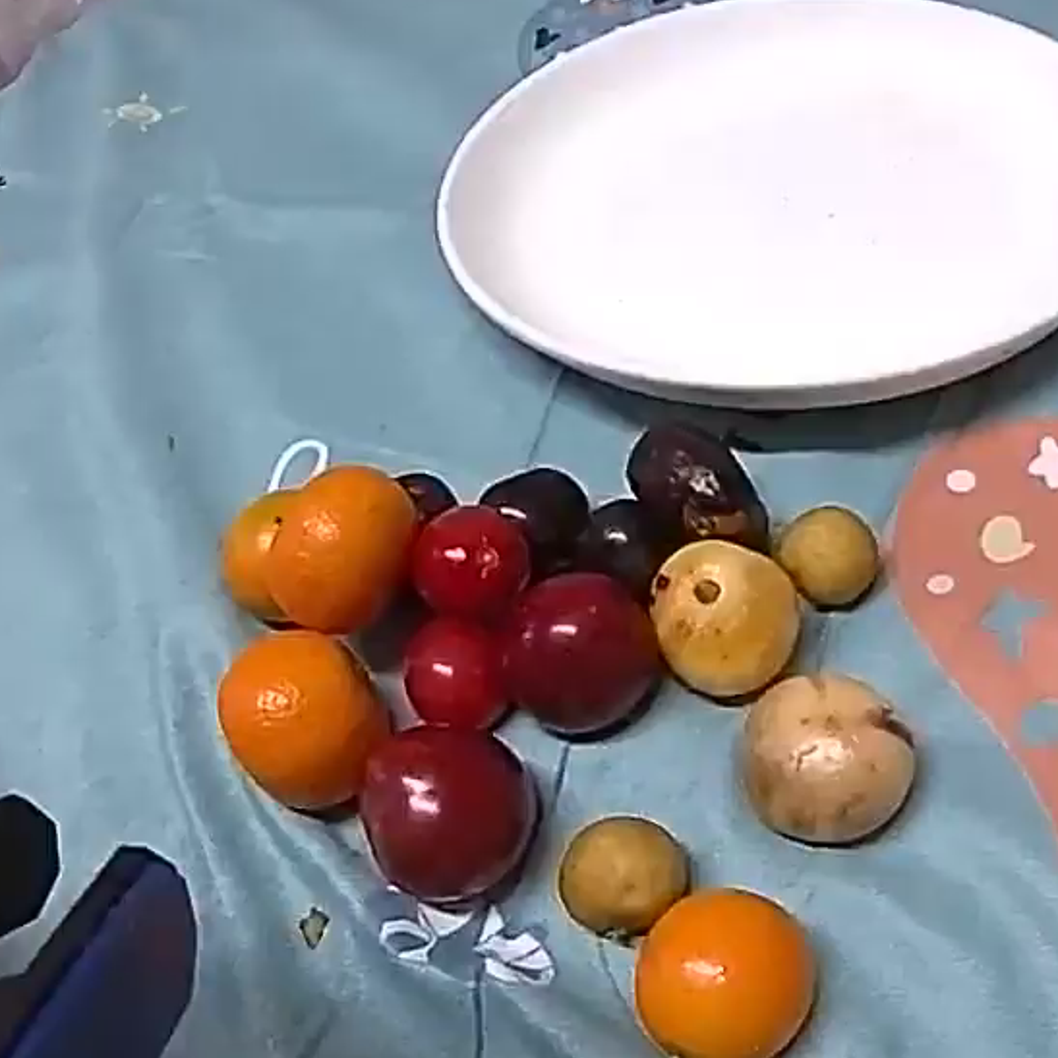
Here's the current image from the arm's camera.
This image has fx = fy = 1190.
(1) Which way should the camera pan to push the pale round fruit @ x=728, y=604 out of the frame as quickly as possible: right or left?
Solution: left
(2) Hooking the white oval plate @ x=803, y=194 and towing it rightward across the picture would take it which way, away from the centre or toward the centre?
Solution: away from the centre
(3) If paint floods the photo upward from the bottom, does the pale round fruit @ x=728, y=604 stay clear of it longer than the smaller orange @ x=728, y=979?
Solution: yes
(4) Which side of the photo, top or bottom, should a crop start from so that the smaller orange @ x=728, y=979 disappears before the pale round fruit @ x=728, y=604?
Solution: bottom
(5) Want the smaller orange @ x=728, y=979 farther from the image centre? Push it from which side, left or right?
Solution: left
